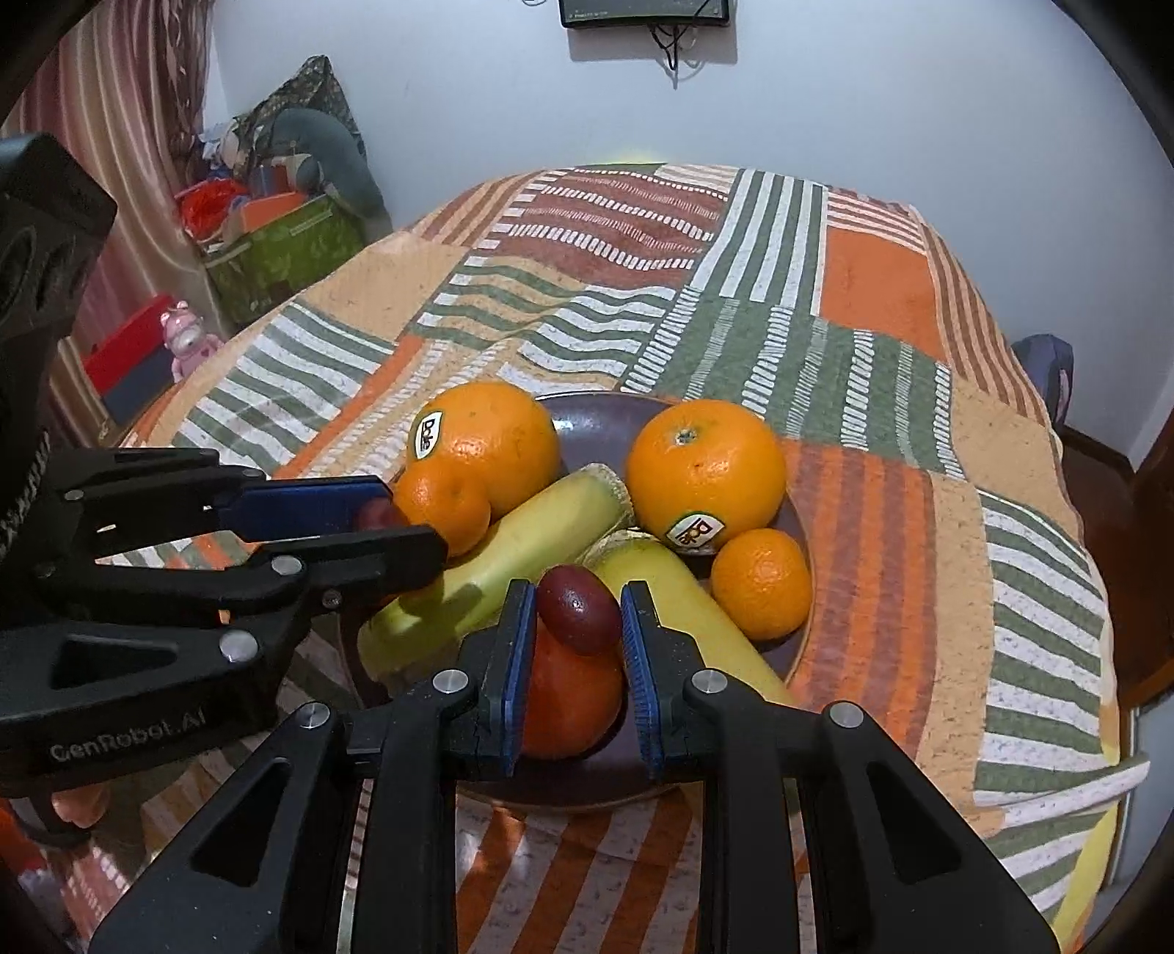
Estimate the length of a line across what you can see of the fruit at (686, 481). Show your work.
True size ≈ 5.8 cm
Edges: (635, 508), (775, 437)
Apparent size = √((775 − 635)² + (508 − 437)²) = 157 px
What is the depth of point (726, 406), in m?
0.167
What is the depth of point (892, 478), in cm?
19.5
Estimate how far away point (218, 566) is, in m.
0.205
